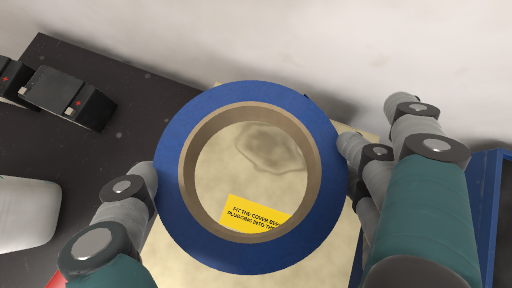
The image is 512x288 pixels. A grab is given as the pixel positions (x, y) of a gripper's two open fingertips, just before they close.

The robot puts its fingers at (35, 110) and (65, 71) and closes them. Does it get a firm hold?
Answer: Yes

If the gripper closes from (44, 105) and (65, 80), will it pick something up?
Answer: No

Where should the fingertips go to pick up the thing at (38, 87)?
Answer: [[52, 118], [80, 78]]

